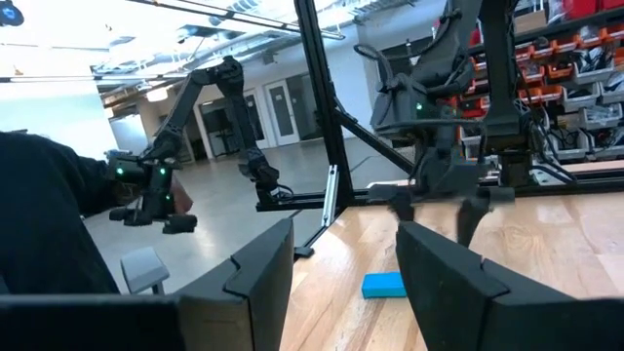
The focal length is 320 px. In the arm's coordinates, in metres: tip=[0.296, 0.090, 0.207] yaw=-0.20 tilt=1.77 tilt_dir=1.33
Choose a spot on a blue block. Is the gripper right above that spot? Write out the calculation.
Blue block: pixel (382, 284)
Going straight down, the gripper lands: below the picture
Gap right in the picture ≈ 0.042 m
Gap up in the picture ≈ 0.272 m
Picture right, in the arm's axes = (cos(yaw), sin(yaw)) = (cos(-0.20), sin(-0.20)) = (0.980, -0.199)
Picture up, in the arm's axes = (-sin(yaw), cos(yaw)) = (0.199, 0.980)
Move = gap right * picture right + gap up * picture up = 0.042 * (0.980, -0.199) + 0.272 * (0.199, 0.980) = (0.095, 0.258) m
New position = tip + move = (0.296, 0.090) + (0.095, 0.258) = (0.391, 0.348) m
Distance to move = sqrt(0.095^2 + 0.258^2) = 0.275 m
Lined up (within 0.02 m)? 0.275 >= 0.02, so no
